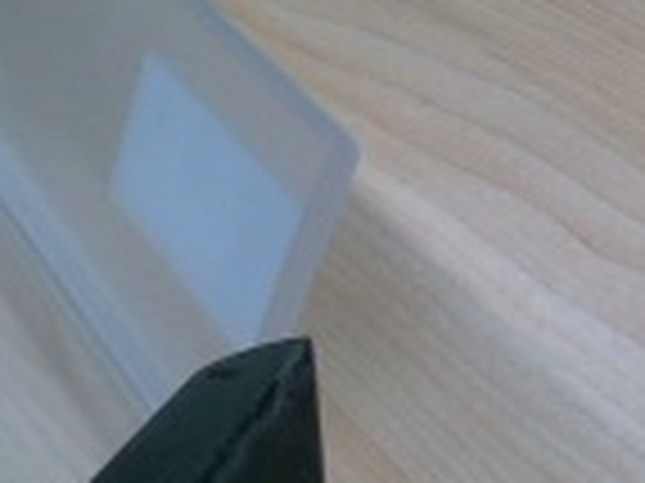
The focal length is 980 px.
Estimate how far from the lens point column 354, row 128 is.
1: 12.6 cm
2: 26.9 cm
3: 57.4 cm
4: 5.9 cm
2
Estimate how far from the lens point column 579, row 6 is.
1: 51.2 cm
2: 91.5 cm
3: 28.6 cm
3
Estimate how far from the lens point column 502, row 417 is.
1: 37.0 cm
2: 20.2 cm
2
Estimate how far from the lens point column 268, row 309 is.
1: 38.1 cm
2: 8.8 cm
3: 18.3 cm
3
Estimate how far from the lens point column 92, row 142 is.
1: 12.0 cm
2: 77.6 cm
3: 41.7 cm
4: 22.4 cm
4
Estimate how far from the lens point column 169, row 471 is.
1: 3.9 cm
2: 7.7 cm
2
